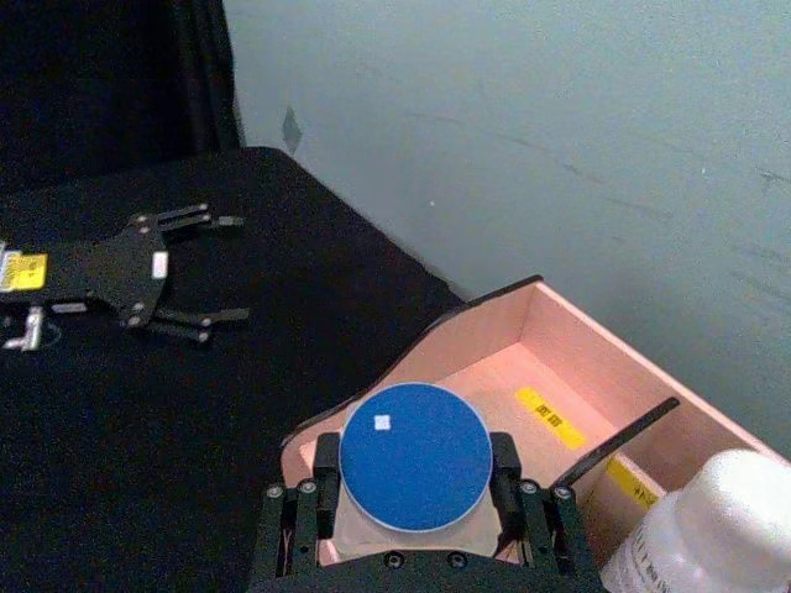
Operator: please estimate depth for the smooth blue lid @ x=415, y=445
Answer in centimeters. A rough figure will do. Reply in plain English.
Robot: The z-distance from the camera to the smooth blue lid @ x=415, y=445 is 15 centimeters.
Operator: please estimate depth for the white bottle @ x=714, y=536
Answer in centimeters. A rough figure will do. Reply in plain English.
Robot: The z-distance from the camera to the white bottle @ x=714, y=536 is 15 centimeters.
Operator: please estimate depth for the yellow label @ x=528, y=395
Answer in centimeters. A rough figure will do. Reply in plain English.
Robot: The z-distance from the camera to the yellow label @ x=528, y=395 is 31 centimeters.
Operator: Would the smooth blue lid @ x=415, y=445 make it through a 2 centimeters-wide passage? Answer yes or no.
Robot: No
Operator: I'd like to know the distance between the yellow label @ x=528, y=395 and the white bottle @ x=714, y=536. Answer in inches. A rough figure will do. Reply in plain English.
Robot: Going straight from the yellow label @ x=528, y=395 to the white bottle @ x=714, y=536 covers 6 inches.
